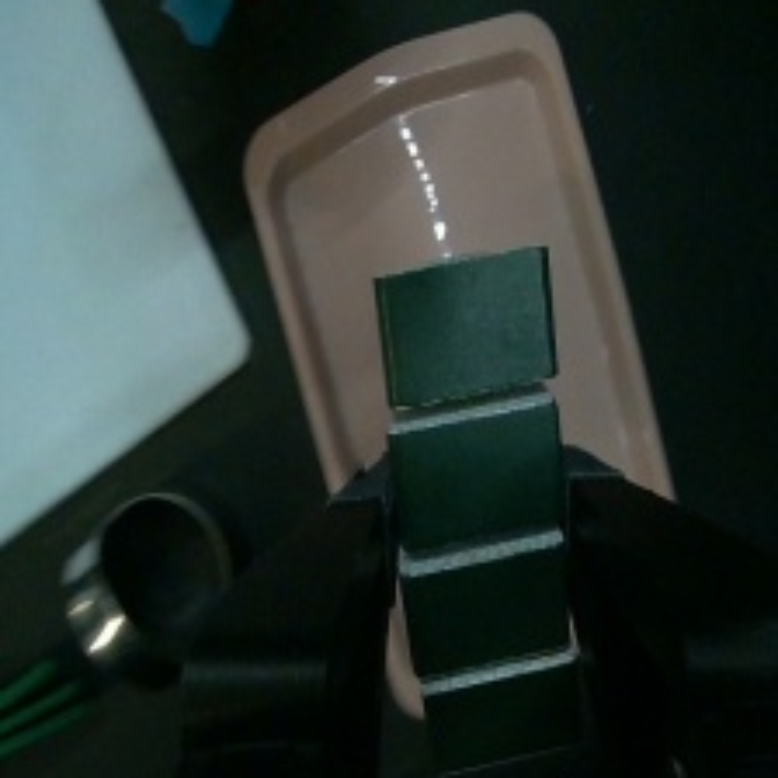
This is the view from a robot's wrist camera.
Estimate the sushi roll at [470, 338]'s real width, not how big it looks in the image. About 2.9 centimeters.
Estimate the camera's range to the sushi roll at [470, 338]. Around 9.7 centimeters.
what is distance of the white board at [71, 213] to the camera I'd say 23.3 centimeters.
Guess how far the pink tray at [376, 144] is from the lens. Looks like 24.9 centimeters.
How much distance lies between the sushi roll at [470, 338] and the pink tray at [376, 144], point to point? About 17.7 centimeters, straight-line.
